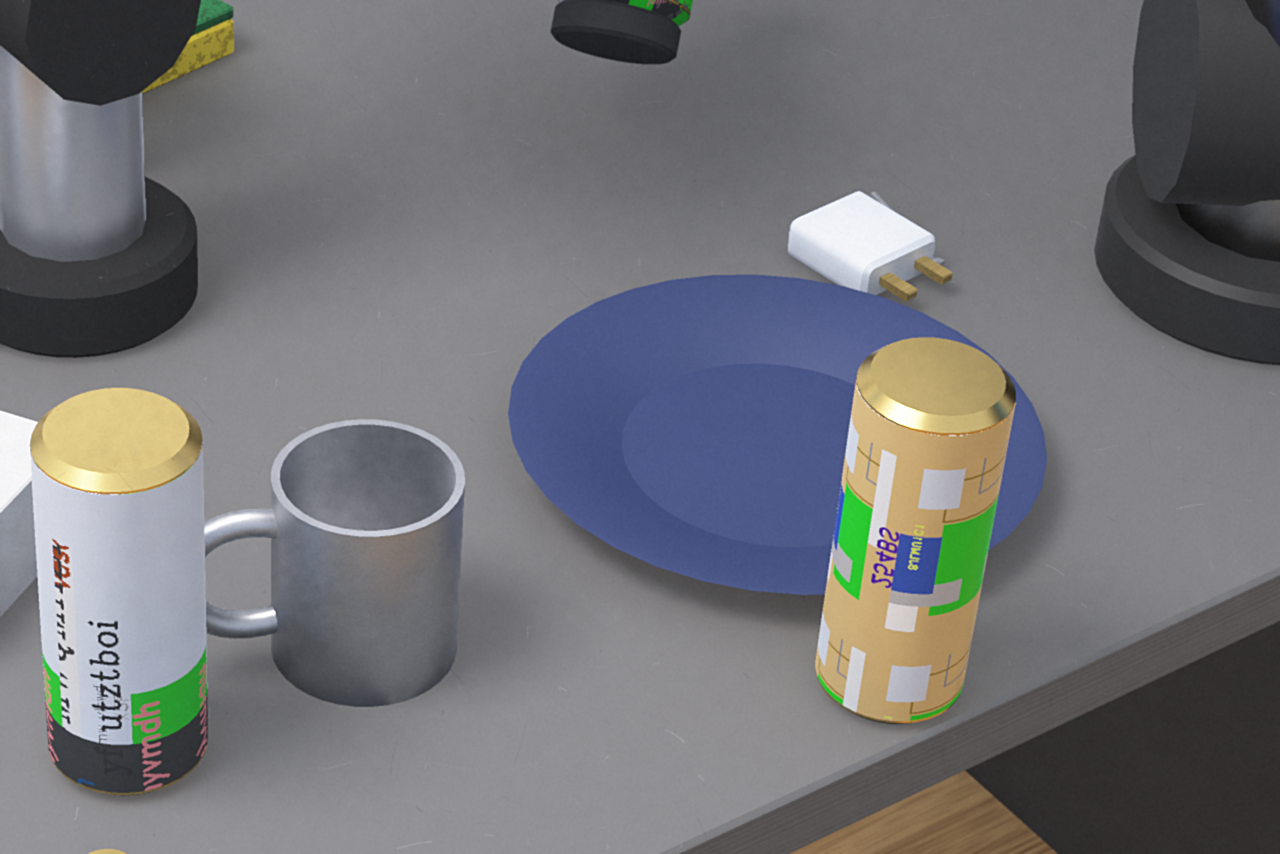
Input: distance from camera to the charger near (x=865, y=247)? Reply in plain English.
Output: The camera is 1.23 m from the charger near (x=865, y=247).
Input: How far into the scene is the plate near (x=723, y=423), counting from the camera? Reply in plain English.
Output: 1.15 m from the camera.
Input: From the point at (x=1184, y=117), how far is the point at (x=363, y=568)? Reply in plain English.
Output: That's roughly 0.41 m.
